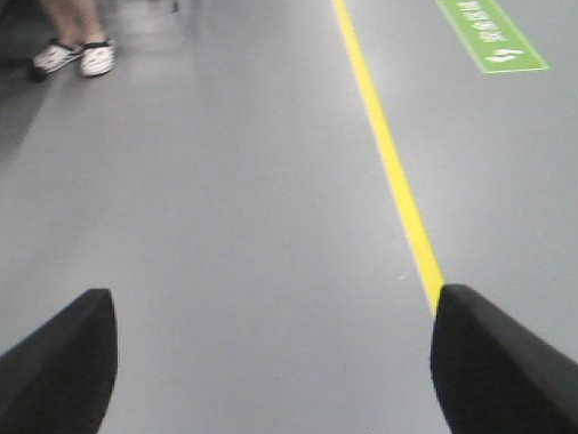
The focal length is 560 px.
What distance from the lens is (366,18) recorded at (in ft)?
8.325

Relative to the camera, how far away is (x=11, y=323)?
1394 mm

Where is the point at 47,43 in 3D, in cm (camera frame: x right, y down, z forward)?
(-101.1, -72.5, 231.5)

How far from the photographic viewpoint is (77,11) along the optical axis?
84.36 inches

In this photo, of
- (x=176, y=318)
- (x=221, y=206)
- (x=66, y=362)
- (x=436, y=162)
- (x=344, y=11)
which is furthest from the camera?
(x=344, y=11)

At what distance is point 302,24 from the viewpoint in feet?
8.251

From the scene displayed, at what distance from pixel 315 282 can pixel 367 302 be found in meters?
0.140

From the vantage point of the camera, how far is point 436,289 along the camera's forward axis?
1.442m

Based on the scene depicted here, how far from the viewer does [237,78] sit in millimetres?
2194

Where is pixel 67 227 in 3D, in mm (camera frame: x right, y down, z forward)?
(-637, 31, 1623)

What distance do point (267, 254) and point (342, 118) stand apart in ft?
2.244

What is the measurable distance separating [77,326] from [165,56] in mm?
2390

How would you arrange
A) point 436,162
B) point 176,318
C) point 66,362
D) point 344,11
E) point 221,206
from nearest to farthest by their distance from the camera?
point 66,362
point 176,318
point 221,206
point 436,162
point 344,11

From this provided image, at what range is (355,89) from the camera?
2117 mm

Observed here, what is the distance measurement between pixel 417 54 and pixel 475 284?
1194mm

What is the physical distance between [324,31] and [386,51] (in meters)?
0.316

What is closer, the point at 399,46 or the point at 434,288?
the point at 434,288

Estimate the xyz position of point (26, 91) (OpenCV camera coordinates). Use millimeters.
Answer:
(-1017, -486, 2157)

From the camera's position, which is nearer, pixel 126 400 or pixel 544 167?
pixel 126 400

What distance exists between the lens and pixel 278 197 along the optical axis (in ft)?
5.571

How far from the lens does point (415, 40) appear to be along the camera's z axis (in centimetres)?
237.9

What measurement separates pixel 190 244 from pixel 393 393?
663 millimetres

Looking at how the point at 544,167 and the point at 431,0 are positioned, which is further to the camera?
the point at 431,0
